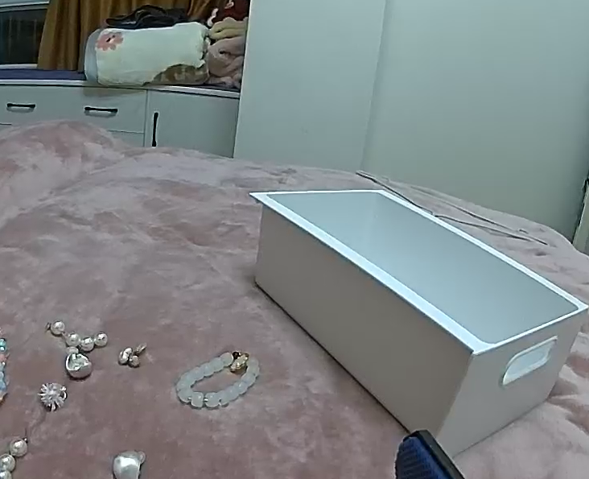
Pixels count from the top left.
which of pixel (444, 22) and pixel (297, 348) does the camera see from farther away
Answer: pixel (444, 22)
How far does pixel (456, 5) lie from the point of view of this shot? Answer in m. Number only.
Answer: 1.33
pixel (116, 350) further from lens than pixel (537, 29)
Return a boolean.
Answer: false
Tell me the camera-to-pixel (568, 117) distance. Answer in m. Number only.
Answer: 1.45
